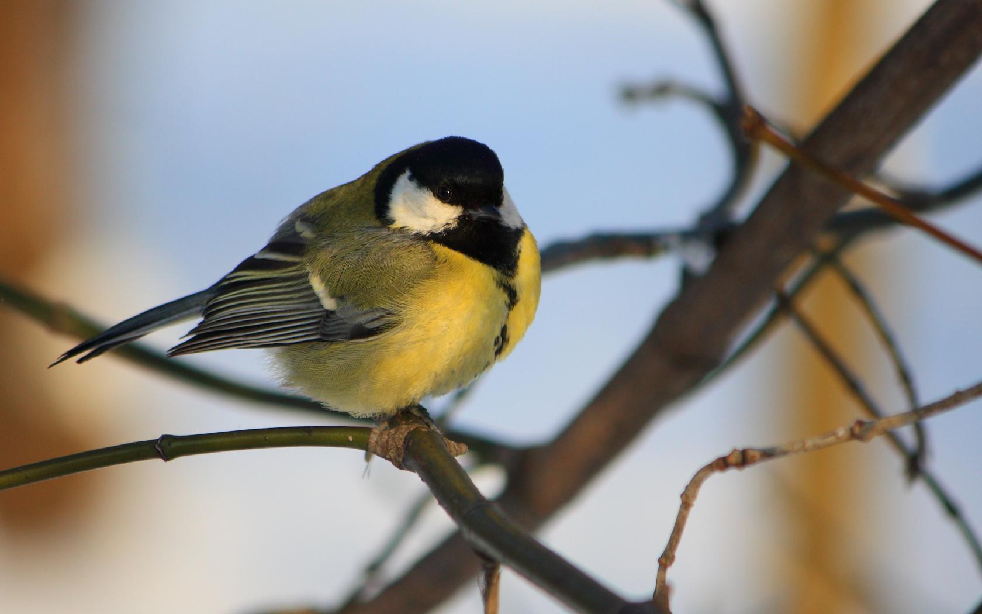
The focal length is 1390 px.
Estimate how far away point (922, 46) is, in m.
0.279
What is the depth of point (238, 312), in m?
0.331
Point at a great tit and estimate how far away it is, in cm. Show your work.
Pixel: (377, 286)
Opposite edges: (59, 361), (534, 239)
Apparent span = √((534 - 59)² + (361 - 239)²) = 490 px
True span ≈ 11.5 cm
Distance from the camera = focal length × true span / apparent span = 1390 × 11.5 / 490 = 32.6 cm
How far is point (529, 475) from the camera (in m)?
0.338
